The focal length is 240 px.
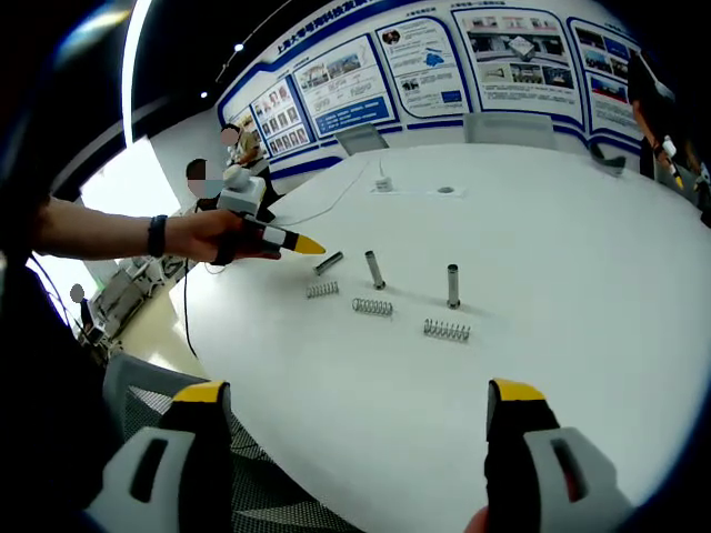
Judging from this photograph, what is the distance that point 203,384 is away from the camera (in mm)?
89

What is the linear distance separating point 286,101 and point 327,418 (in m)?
3.418

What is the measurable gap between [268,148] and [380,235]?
3.716 meters

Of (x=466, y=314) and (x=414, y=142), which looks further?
(x=414, y=142)

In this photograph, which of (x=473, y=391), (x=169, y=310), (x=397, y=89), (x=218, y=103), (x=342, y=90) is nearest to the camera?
(x=473, y=391)

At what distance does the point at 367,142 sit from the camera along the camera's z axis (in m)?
1.605

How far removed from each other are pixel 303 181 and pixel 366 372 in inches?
140.62

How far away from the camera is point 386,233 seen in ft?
1.423

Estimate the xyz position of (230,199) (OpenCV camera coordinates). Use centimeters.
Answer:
(-18.9, -11.0, 29.1)

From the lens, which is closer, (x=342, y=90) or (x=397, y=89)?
(x=397, y=89)

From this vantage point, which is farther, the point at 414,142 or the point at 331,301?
the point at 414,142

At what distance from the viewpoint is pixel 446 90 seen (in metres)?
1.474

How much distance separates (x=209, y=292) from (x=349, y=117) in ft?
8.191

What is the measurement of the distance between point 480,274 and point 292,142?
3390 mm

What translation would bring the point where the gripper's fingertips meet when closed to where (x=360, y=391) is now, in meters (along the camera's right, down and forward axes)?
(-0.003, 0.057, 0.092)

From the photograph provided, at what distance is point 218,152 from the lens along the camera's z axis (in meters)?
3.529

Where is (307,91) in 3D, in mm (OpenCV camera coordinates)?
(-639, -2220, 2137)

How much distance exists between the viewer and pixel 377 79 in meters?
1.698

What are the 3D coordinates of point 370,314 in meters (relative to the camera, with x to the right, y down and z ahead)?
(0.013, 0.051, 0.295)

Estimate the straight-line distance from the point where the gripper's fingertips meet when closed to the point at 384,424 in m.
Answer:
0.097

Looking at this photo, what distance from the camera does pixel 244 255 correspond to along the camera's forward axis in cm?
33.5

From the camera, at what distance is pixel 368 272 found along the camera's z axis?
36.2 cm

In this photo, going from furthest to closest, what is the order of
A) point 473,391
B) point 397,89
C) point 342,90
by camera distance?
point 342,90 → point 397,89 → point 473,391

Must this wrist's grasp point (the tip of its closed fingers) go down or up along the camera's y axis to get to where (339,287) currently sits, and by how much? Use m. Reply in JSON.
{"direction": "up", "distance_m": 0.043}

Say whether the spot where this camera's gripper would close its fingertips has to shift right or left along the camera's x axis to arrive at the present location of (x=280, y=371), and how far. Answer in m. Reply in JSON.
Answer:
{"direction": "left", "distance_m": 0.103}

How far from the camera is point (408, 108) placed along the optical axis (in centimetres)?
180.2

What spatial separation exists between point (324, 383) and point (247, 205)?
0.859 ft
